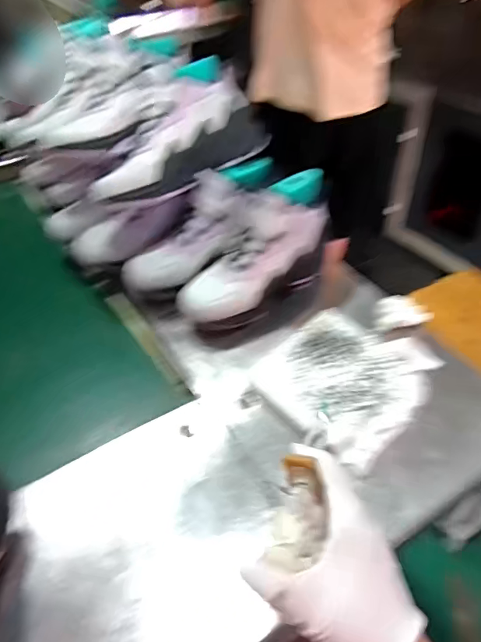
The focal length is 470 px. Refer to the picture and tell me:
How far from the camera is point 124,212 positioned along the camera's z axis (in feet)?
2.246

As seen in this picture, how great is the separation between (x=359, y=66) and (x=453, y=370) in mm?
823

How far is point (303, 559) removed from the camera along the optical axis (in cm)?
30.7

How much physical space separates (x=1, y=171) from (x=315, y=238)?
746mm

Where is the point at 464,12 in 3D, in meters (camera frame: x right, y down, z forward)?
(0.730, -1.005, 1.528)

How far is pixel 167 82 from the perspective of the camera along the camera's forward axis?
1.998 feet

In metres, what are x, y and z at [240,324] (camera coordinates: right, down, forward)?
(0.001, 0.005, 0.642)

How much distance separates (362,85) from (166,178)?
740mm

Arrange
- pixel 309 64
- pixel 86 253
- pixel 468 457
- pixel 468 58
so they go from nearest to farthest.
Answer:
pixel 468 457 → pixel 86 253 → pixel 309 64 → pixel 468 58

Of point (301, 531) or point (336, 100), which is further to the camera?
point (336, 100)

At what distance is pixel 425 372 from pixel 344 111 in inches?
32.25

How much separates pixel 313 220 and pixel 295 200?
0.154 ft

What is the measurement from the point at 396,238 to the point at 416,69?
24.59 inches

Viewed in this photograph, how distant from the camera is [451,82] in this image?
1634 millimetres

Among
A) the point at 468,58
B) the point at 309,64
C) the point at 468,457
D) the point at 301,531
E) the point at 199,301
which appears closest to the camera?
the point at 301,531

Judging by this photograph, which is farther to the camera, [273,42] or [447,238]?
[447,238]

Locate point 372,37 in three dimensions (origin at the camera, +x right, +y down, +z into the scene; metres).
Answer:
(0.294, -0.633, 1.045)

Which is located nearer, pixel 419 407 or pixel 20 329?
pixel 419 407

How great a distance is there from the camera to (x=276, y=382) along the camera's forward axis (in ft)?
1.726

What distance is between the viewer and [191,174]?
0.610m

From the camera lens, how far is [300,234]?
2.002 ft

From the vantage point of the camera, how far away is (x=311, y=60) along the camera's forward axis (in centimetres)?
101.9

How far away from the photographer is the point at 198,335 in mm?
612
